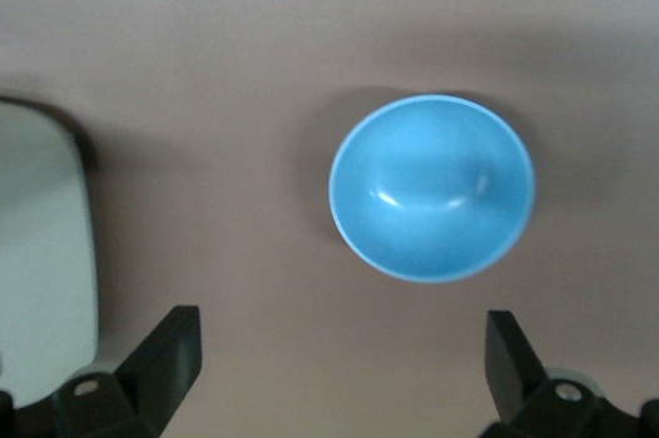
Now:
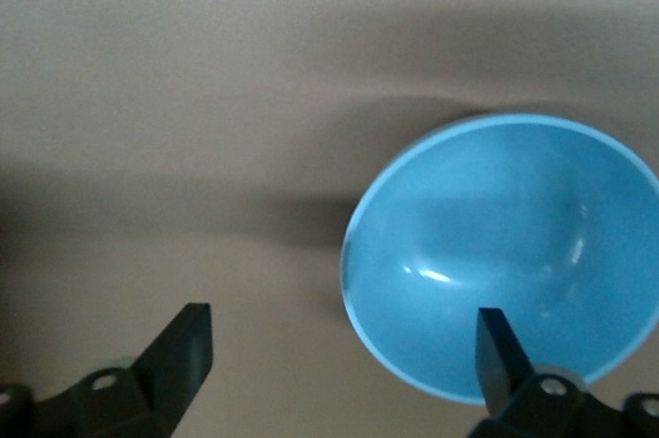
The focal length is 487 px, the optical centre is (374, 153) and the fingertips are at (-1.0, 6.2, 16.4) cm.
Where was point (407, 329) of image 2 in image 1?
[374, 236]
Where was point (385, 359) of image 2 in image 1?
[362, 255]
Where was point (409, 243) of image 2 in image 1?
[373, 180]
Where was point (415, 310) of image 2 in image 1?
[379, 224]
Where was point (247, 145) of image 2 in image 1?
[271, 117]
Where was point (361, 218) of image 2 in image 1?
[341, 159]
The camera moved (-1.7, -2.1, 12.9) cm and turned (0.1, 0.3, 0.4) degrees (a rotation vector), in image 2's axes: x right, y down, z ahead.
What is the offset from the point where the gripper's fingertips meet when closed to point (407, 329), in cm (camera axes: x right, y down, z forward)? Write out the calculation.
In image 1: (374, 236)
Lens distortion: small
Corrected for the turn = (374, 236) rotated by (-0.1, -0.3, -0.4) degrees = (372, 237)
Shift in y = 237 - 329 = -92 px
Pixels from centre = 237 - 153 = 84 px
Depth = (focal length * move down - pixels from centre * move ahead) / shift = (487 * (-2.1) - 84 * 12.9) / (-92) = (-1022.7 - 1083.6) / (-92) = -2106.3 / (-92) = 22.9 cm
Right of the camera = (x - centre x) * depth / focal length = (407 - 374) * 22.9 / 487 = 1.6 cm
Down from the camera = (y - centre y) * depth / focal length = (329 - 153) * 22.9 / 487 = 8.3 cm
Offset = (right, down, depth) - fingertips = (1.6, 8.3, 22.9) - (-1.0, 6.2, 16.4) = (2.6, 2.1, 6.5) cm
Between the fingers? no
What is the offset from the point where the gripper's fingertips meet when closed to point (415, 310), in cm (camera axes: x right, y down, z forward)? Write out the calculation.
In image 1: (379, 224)
Lens distortion: small
Corrected for the turn = (379, 224) rotated by (-0.1, -0.3, -0.4) degrees = (377, 225)
Shift in y = 225 - 310 = -85 px
Pixels from centre = 225 - 153 = 72 px
Depth = (focal length * move down - pixels from centre * move ahead) / shift = (487 * (-2.1) - 72 * 12.9) / (-85) = (-1022.7 - 928.8) / (-85) = -1951.5 / (-85) = 23.0 cm
Right of the camera = (x - centre x) * depth / focal length = (415 - 374) * 23.0 / 487 = 1.9 cm
Down from the camera = (y - centre y) * depth / focal length = (310 - 153) * 23.0 / 487 = 7.4 cm
Offset = (right, down, depth) - fingertips = (1.9, 7.4, 23.0) - (-1.0, 6.2, 16.4) = (2.9, 1.2, 6.6) cm
Between the fingers? no
